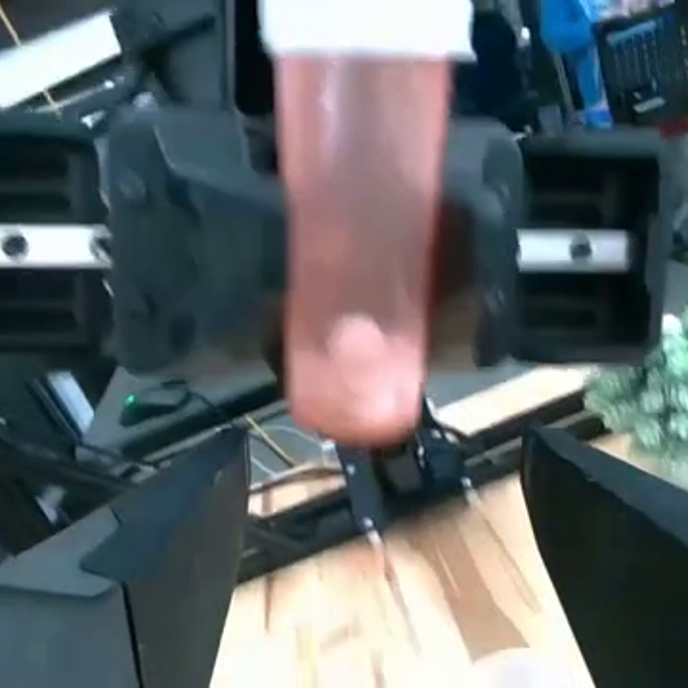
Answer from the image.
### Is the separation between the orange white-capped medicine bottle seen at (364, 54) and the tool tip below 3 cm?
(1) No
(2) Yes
(1) No

